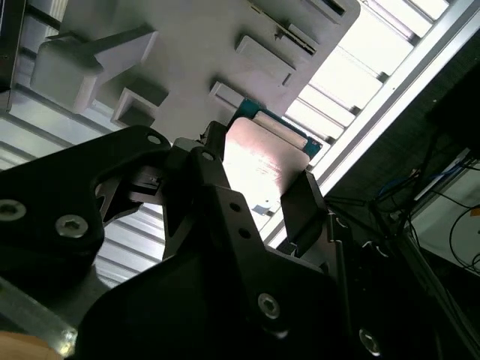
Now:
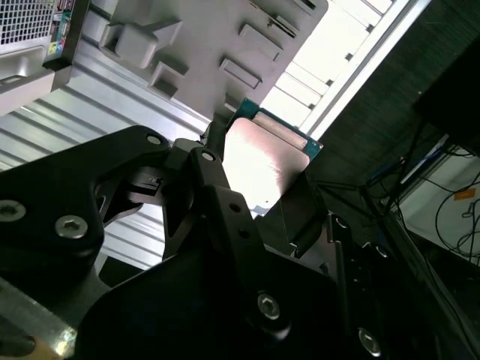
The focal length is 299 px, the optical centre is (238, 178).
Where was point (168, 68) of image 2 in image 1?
[137, 97]
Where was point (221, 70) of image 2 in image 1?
[212, 97]
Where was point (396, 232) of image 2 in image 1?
[410, 254]
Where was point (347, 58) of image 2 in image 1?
[381, 78]
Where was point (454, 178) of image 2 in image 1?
[470, 193]
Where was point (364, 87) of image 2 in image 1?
hidden
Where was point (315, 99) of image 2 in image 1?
[336, 131]
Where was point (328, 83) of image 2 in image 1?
[353, 111]
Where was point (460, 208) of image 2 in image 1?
[476, 224]
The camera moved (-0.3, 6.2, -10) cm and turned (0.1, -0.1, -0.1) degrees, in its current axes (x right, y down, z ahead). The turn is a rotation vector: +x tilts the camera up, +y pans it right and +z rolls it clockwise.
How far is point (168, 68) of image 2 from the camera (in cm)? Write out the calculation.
Same point in image 1: (137, 97)
Lens distortion: small
Corrected for the turn = (137, 97) rotated by (-0.1, 0.1, 0.1) degrees = (138, 97)
Parallax in x = 138 − 168 = -30 px
Pixels from centre = 138 − 238 = -100 px
Depth = (focal length × move right − pixels from centre × move ahead) / parallax = (299 × (-0.3) − (-100) × (-10)) / (-30) = (-89.7 − 1000) / (-30) = -1089.7 / (-30) = 36.3 cm
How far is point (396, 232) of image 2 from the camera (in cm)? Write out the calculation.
Same point in image 1: (410, 254)
Lens distortion: small
Corrected for the turn = (410, 254) rotated by (-0.1, 0.1, 0.1) degrees = (411, 255)
Parallax in y = 255 − 232 = 23 px
Pixels from centre = 255 − 178 = 77 px
Depth = (focal length × move down − pixels from centre × move ahead) / parallax = (299 × 6.2 − 77 × (-10)) / 23 = (1853.8 − (-770)) / 23 = 2623.8 / 23 = 114.1 cm
